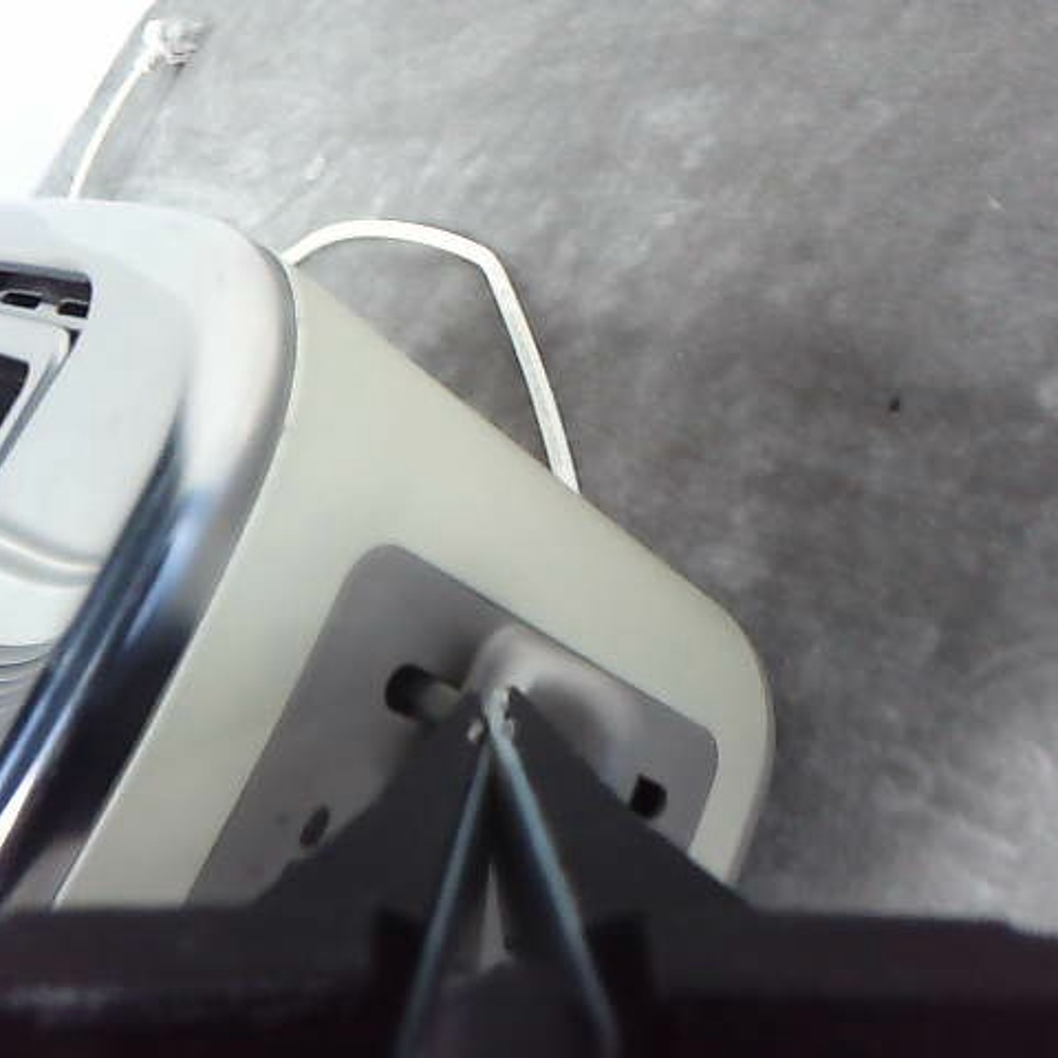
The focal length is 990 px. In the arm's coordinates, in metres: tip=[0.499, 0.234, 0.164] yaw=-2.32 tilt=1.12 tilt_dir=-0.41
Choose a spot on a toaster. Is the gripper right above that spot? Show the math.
Toaster: pixel (150, 549)
Going straight down, the gripper lands at: (845, 982)
Offset right in the image: about -0.022 m
Offset up in the image: about 0.016 m
Image right, in the arm's axes = (cos(yaw), sin(yaw)) = (cos(-2.32), sin(-2.32)) = (-0.681, -0.732)
Image up, in the arm's axes = (-sin(yaw), cos(yaw)) = (0.732, -0.681)
Move = offset right * image right + offset up * image up = -0.022 * (-0.681, -0.732) + 0.016 * (0.732, -0.681) = (0.027, 0.005) m
New position = tip + move = (0.499, 0.234) + (0.027, 0.005) = (0.526, 0.239) m
Distance to move = sqrt(0.027^2 + 0.005^2) = 0.027 m
Lined up (within 0.02 m)? 0.027 >= 0.02, so no
